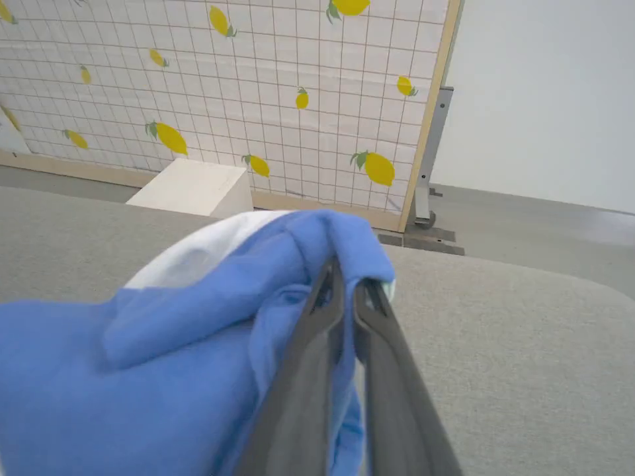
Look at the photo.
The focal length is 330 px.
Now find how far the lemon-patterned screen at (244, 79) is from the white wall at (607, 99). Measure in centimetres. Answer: approximately 89.5 cm
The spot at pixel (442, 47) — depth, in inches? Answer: approximately 24.6 in
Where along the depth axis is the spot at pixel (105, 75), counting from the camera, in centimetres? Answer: approximately 85.3 cm
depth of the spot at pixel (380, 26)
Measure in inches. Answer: approximately 24.9 in
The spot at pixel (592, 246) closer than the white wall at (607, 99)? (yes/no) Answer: no
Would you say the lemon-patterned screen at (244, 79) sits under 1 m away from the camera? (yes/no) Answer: yes
